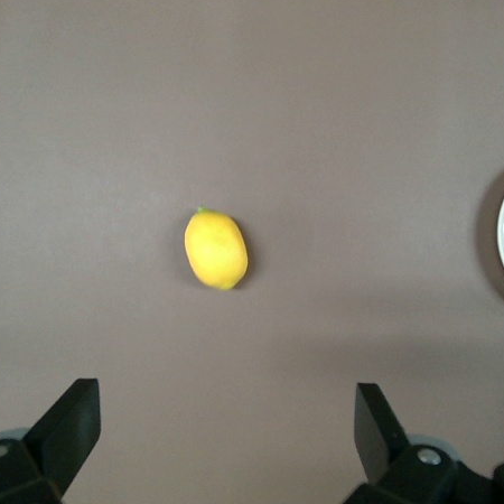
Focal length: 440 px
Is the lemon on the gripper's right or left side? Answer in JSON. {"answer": "left"}
